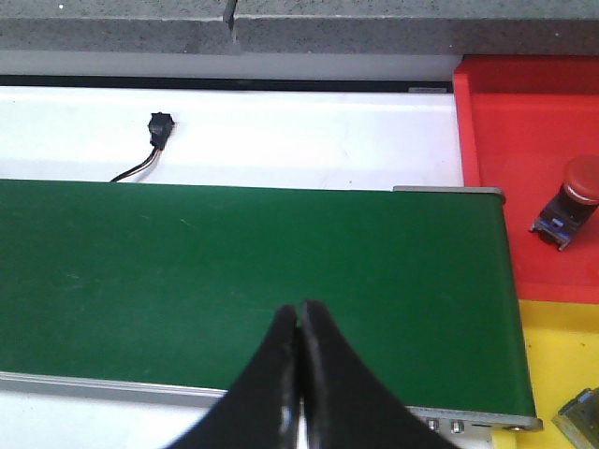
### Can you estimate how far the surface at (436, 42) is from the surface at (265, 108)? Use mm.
179 millimeters

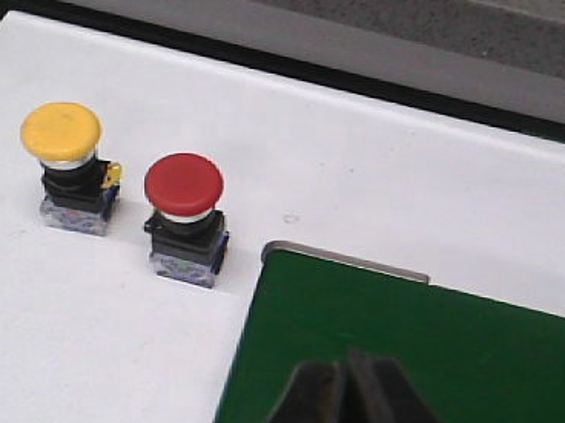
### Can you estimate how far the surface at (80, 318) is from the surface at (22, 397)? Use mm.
49 millimeters

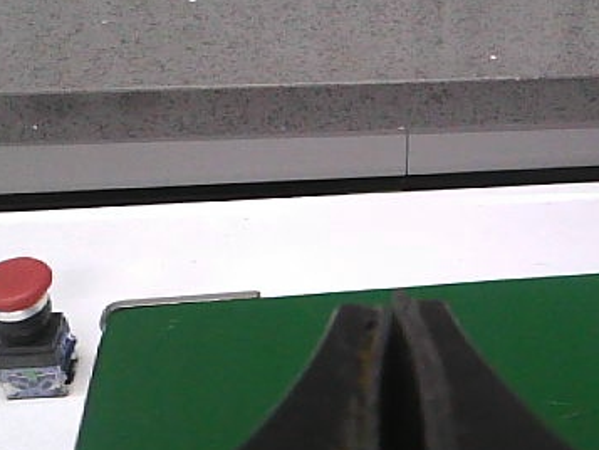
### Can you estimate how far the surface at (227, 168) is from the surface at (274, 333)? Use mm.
225 millimeters

